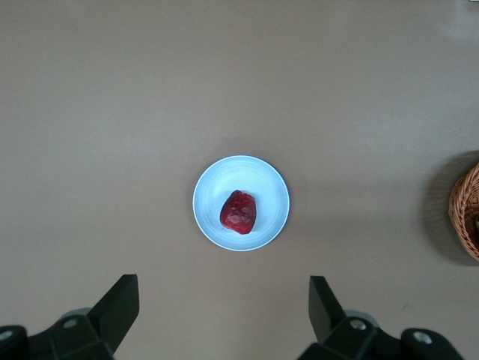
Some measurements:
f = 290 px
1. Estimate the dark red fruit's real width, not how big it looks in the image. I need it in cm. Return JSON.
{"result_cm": 6.4}
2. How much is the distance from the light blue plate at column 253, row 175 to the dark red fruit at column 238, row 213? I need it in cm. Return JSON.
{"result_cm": 10.5}
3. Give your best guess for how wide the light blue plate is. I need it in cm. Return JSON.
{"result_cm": 19.8}
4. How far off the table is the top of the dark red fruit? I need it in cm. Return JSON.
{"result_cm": 9.0}
